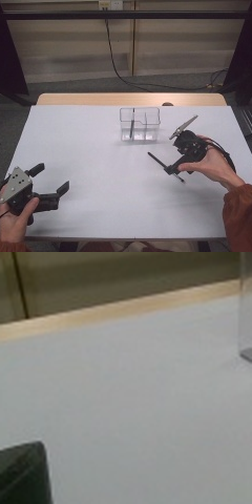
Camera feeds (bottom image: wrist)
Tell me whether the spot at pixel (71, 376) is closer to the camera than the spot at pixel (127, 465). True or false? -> false
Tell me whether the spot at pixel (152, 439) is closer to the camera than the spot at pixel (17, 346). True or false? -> true
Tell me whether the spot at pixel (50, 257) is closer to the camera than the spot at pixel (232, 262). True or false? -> true
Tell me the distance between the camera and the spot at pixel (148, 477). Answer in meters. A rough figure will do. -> Somewhere near 0.27 m.
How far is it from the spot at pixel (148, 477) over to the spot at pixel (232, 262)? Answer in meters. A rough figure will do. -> That's roughly 1.66 m.
